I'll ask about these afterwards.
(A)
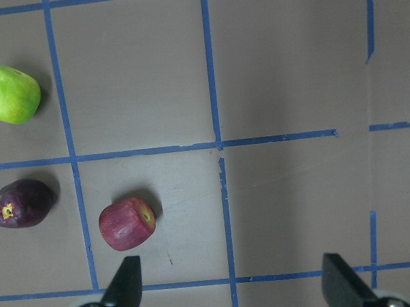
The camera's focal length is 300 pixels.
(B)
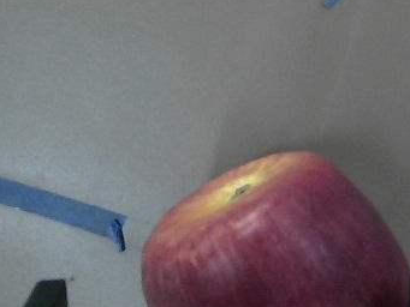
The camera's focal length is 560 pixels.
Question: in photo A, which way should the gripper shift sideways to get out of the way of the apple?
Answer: right

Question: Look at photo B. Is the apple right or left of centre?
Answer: right

